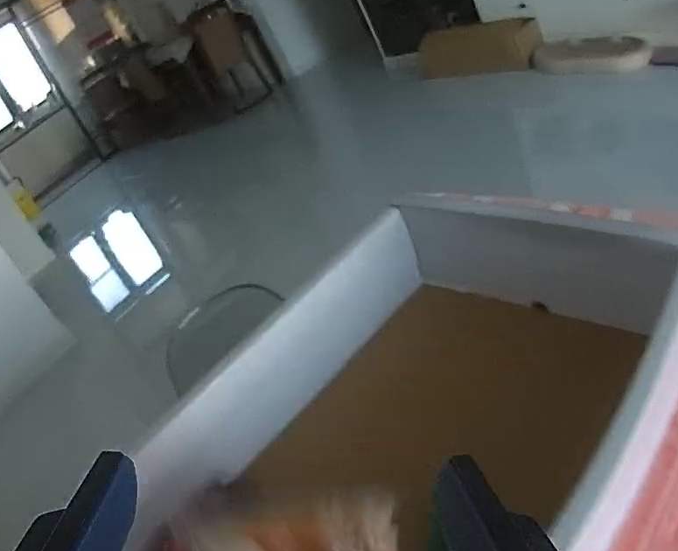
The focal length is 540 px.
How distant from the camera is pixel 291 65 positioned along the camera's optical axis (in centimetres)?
411.7

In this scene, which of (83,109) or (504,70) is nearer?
(504,70)

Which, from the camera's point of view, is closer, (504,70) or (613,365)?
(613,365)

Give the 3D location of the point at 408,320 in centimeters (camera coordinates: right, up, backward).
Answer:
(7.0, -4.4, -53.3)

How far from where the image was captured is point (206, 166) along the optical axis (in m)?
3.22

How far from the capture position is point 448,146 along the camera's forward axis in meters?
2.14

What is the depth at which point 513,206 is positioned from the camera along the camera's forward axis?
18.16 inches

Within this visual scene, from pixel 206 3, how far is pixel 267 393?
14.709 ft

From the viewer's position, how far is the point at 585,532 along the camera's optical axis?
23.3 centimetres

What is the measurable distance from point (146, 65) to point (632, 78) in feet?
12.06

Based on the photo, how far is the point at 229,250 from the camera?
217.7 centimetres

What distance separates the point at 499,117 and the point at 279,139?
136.6cm

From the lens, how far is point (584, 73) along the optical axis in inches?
88.42

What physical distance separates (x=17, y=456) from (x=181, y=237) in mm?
1281

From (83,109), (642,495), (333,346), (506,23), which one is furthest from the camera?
(83,109)

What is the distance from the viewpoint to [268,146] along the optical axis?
119.36 inches

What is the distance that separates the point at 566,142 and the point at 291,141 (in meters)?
1.59

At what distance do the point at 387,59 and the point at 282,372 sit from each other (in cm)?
330.7

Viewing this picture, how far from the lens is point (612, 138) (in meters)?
1.73

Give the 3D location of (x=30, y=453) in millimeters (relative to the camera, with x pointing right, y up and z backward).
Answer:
(-1087, -620, -1609)

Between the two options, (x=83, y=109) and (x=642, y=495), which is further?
(x=83, y=109)

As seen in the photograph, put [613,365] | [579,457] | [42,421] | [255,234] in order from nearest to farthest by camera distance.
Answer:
[579,457], [613,365], [42,421], [255,234]

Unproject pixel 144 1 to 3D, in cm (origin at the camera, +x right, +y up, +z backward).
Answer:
(-179.9, 272.1, -453.5)
